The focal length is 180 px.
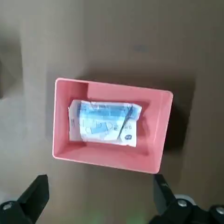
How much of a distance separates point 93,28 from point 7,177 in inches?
25.19

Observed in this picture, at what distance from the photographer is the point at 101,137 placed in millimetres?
601

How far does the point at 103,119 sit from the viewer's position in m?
0.58

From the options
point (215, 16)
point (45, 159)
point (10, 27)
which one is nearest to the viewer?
point (215, 16)

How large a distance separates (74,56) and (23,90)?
21.8 cm

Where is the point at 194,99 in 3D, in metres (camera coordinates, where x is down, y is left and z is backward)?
(-0.040, -0.260, -0.565)

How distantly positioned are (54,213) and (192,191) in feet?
1.75

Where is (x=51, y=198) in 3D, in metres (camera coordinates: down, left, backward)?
(0.336, 0.237, -0.698)

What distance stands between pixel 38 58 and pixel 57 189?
482mm

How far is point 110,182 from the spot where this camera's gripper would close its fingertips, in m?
0.54

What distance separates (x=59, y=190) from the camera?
686 millimetres

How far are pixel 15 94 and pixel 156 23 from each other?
0.52 m

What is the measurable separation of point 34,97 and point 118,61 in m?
0.31

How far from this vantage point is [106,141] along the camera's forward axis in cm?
62.2

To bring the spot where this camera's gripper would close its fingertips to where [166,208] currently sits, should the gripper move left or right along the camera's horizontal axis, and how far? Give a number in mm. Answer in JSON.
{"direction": "right", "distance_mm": 40}

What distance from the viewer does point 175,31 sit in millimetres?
534

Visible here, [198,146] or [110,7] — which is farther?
[198,146]

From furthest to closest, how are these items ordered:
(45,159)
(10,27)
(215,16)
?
(45,159), (10,27), (215,16)

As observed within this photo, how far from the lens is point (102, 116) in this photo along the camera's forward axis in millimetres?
583

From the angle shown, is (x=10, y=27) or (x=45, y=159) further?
(x=45, y=159)

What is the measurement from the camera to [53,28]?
0.57m

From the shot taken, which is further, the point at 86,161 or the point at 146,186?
the point at 146,186

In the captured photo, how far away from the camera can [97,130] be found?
59.6 cm

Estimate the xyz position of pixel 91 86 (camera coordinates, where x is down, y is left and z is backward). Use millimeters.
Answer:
(-85, 68, -595)

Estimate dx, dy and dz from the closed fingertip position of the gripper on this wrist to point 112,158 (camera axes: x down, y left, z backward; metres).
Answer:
(0.093, -0.011, -0.416)

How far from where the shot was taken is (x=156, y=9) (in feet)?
1.73

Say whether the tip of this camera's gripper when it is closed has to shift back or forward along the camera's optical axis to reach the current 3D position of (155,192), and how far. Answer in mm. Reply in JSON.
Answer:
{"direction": "back", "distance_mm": 21}
